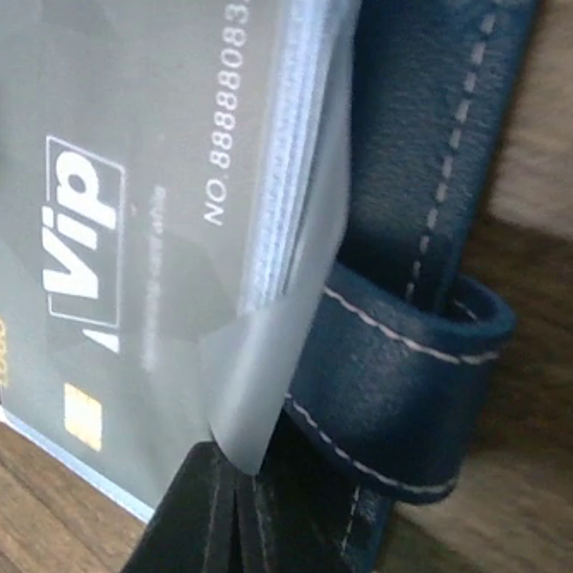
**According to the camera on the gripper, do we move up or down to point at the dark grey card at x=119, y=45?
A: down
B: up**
B

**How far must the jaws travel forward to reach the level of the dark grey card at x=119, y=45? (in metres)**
0.011 meters.

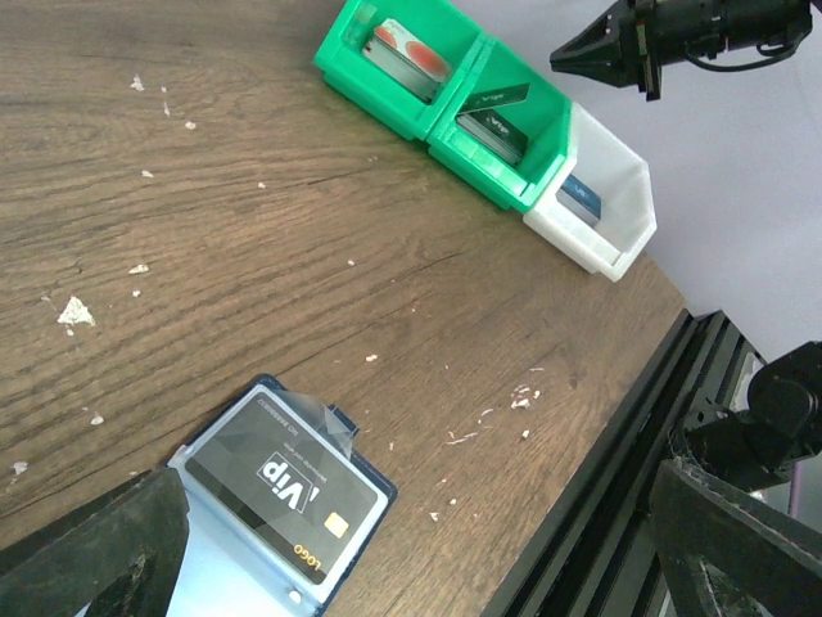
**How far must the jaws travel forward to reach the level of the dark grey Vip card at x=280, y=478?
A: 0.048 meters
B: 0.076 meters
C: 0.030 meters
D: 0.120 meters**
D

